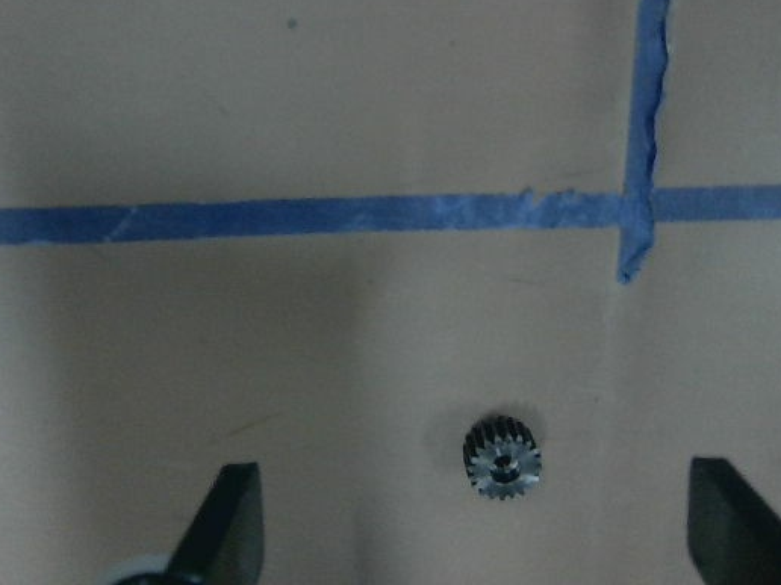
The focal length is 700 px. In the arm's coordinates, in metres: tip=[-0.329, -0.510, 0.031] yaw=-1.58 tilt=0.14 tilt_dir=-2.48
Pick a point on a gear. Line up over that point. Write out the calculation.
Gear: at (500, 452)
Spot straight below the gripper: (446, 390)
Gap right in the image ≈ 0.015 m
Gap up in the image ≈ -0.019 m
Image right, in the arm's axes = (cos(yaw), sin(yaw)) = (cos(-1.58), sin(-1.58)) = (-0.009, -1.000)
Image up, in the arm's axes = (-sin(yaw), cos(yaw)) = (1.000, -0.009)
Move = gap right × image right + gap up × image up = 0.015 × (-0.009, -1.000) + (-0.019) × (1.000, -0.009) = (-0.019, -0.015) m
Target = tip + move = (-0.329, -0.510) + (-0.019, -0.015) = (-0.348, -0.525) m
Distance to move = √((-0.019)² + (-0.015)²) = 0.024 m
Lined up before the move (within 0.02 m)? 0.024 ≥ 0.02, so no
